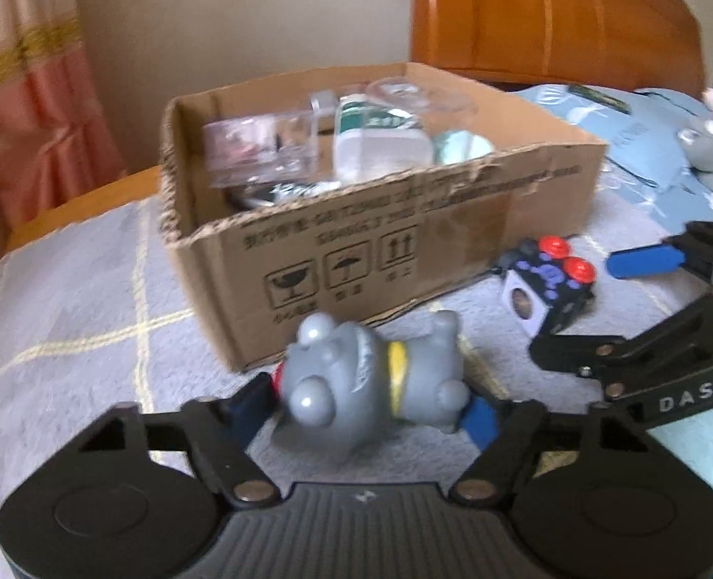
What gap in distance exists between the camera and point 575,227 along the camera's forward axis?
22.7 centimetres

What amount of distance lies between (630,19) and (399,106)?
127.3 centimetres

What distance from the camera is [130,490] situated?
5.3 cm

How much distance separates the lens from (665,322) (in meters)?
0.112

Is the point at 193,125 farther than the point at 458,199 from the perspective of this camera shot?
Yes

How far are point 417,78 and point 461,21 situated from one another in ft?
1.615

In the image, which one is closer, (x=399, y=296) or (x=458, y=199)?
(x=458, y=199)

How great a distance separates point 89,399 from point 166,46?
78.9 cm

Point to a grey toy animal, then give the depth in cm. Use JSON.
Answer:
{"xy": [369, 376], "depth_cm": 11.9}

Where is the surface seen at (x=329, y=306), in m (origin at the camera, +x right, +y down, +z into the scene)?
(-0.011, 0.007, 0.161)

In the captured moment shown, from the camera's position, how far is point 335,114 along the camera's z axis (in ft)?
1.029

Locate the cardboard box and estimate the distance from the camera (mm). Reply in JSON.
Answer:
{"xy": [420, 189], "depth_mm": 143}

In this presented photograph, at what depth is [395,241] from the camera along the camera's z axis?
15.5 cm

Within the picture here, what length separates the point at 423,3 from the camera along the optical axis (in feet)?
2.057

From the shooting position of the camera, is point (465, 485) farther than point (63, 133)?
No

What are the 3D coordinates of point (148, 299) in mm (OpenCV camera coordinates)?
(-122, 6, 198)

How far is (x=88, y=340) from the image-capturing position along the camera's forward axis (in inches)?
6.77

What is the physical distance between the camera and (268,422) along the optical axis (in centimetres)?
14.3

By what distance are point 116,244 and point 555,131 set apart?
0.325 meters
